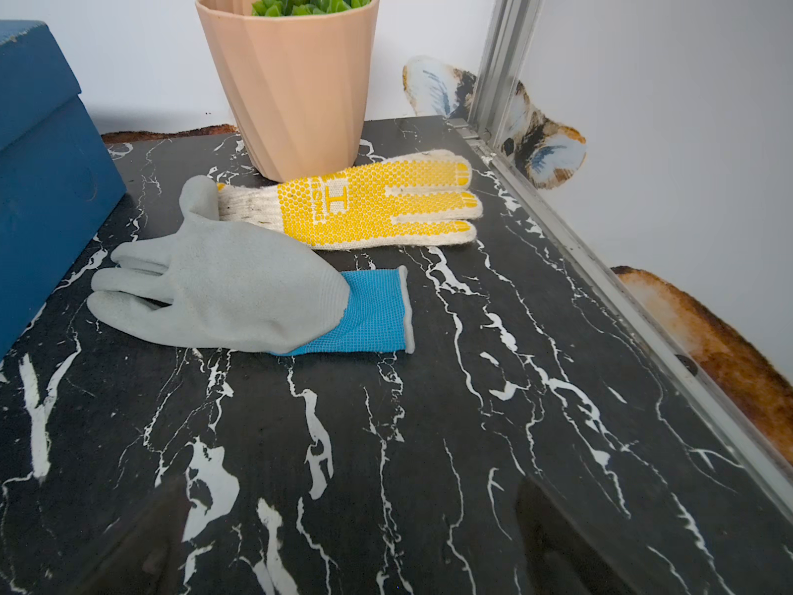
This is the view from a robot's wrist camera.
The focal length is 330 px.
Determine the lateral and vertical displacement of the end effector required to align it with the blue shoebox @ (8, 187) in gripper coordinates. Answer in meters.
It's 0.211 meters to the left and 0.056 meters up in the gripper's frame.

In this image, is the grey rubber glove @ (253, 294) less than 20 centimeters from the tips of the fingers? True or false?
true

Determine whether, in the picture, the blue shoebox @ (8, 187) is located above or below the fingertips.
In the picture, the blue shoebox @ (8, 187) is above the fingertips.

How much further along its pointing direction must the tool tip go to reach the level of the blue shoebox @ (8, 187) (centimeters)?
The blue shoebox @ (8, 187): 14.4 centimeters.

